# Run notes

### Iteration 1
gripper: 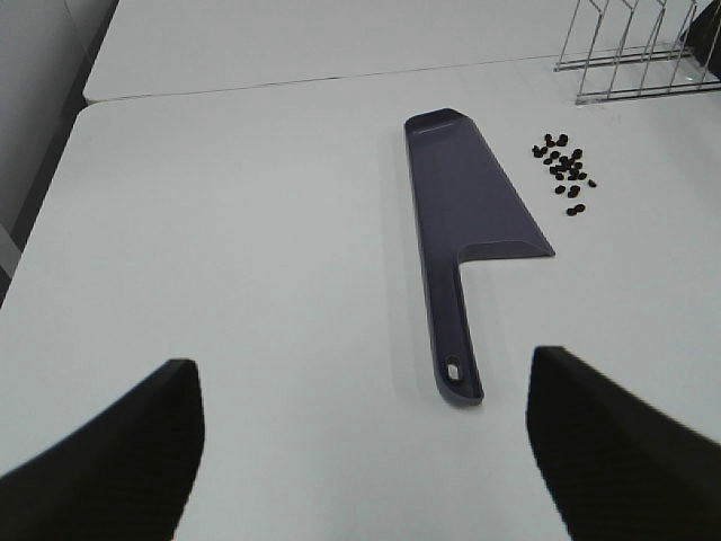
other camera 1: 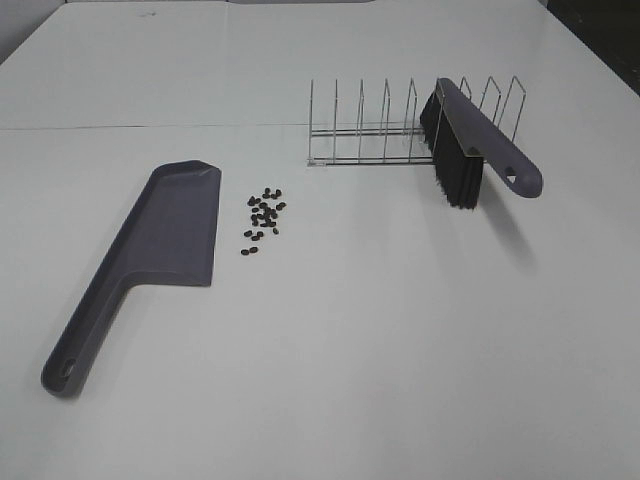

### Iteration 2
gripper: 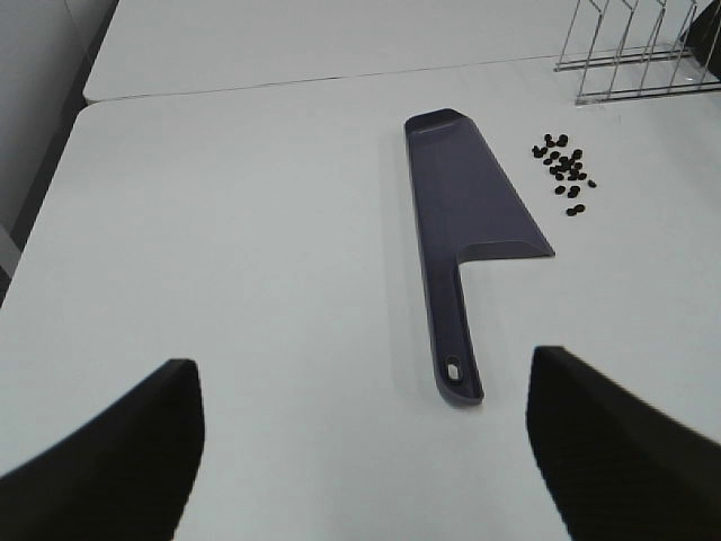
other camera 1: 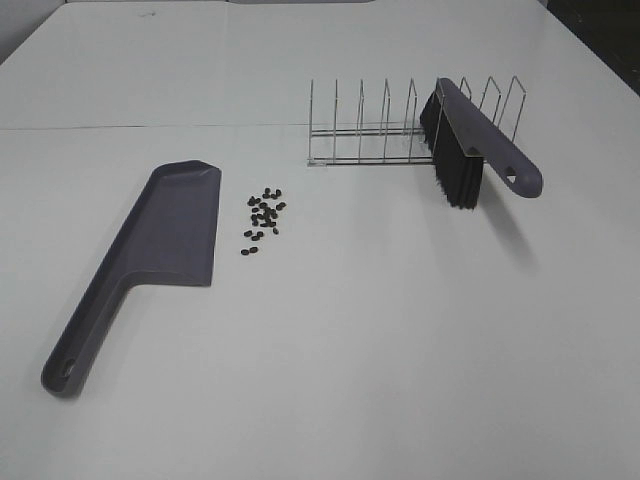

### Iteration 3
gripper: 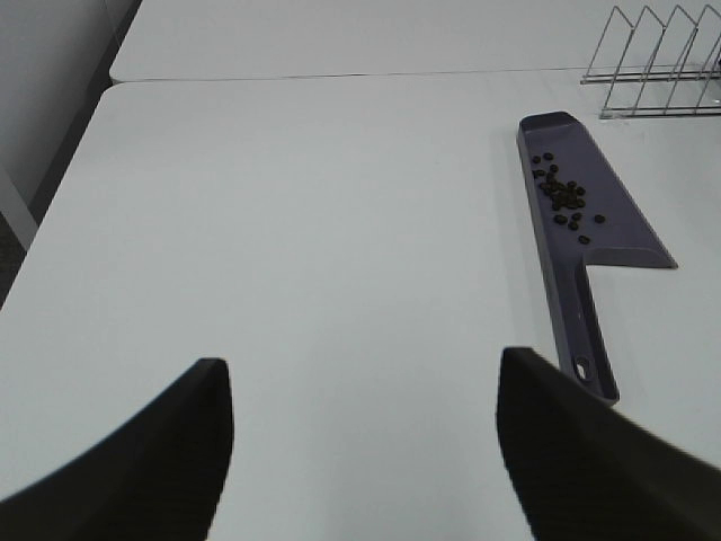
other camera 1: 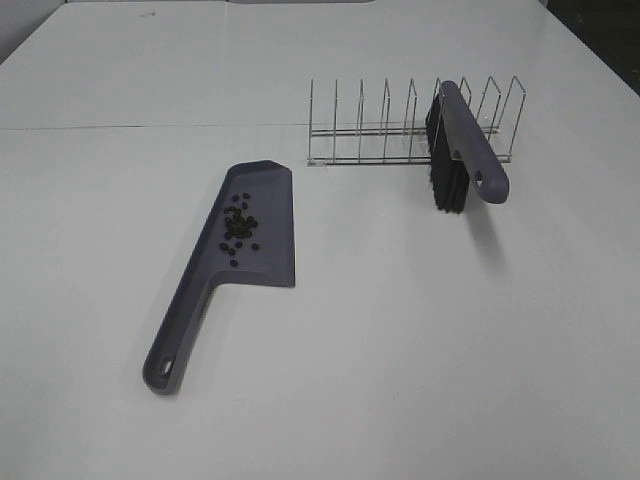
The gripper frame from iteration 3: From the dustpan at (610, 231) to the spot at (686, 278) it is 6.7 centimeters.
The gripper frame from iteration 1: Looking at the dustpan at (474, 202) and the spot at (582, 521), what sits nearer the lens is the spot at (582, 521).
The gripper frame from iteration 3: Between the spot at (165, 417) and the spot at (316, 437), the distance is 28.6 centimeters.
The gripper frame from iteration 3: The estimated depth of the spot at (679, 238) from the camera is 47.2 centimeters.
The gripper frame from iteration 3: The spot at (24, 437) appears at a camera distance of 36.0 centimeters.
